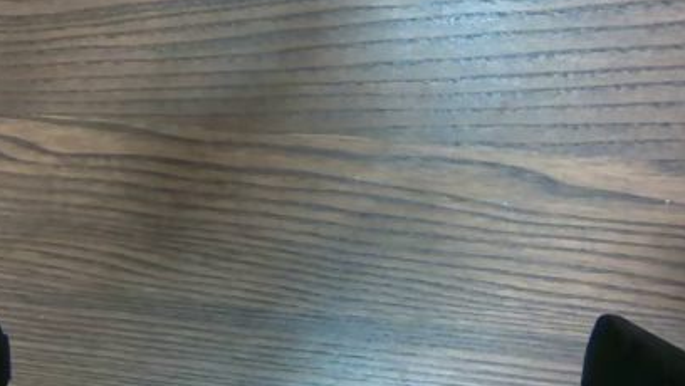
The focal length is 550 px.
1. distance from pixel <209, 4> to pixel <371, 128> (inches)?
3.0 in
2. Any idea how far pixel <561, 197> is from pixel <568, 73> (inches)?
1.8 in
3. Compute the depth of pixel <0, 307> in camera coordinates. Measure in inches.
8.9 in
